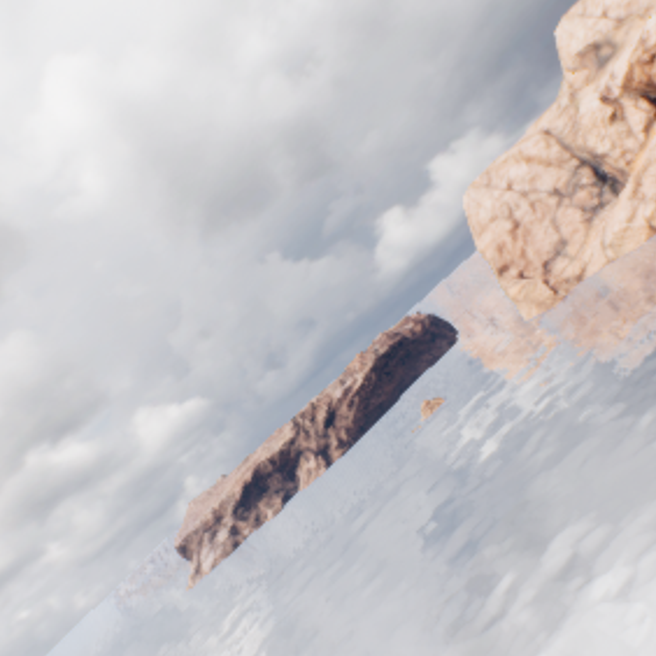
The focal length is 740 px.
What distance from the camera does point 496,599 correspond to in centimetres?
6109

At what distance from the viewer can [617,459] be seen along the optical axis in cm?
6621

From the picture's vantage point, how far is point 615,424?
73.1 meters

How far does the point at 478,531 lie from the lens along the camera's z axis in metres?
76.6

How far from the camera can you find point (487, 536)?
73670 mm

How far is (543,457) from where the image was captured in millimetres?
80389

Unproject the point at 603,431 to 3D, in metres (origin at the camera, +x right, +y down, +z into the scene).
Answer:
(26.86, 10.32, 73.82)

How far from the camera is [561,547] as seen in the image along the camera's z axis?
198ft

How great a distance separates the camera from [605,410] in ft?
256

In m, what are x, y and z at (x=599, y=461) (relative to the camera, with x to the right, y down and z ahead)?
(24.65, 12.39, 68.71)

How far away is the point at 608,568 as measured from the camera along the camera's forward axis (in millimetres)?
52470
